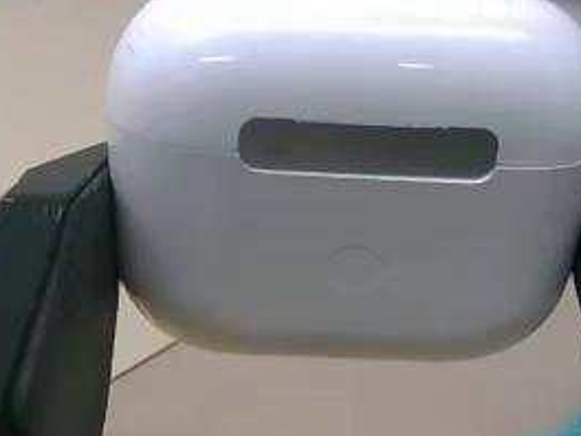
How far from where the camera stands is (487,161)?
0.272 feet

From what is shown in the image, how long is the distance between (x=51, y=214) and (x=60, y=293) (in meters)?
0.010

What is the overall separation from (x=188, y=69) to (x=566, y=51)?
0.035 meters

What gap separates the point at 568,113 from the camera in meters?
0.080

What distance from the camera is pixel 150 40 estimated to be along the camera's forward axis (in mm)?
80

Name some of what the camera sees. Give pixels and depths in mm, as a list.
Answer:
- closed white case (355,159): 83 mm

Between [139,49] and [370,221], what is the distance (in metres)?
0.028

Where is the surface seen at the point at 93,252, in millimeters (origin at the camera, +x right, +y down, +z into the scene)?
(-19, 3, 84)

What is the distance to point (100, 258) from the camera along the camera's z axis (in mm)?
86

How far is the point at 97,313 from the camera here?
8.5cm

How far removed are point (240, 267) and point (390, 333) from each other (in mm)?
18

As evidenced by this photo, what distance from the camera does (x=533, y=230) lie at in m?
0.086

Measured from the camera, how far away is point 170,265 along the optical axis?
8.8 centimetres

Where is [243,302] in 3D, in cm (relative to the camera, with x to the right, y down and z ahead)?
(-0.5, 0.8, 8.9)

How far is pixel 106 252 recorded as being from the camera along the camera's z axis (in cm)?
8.9
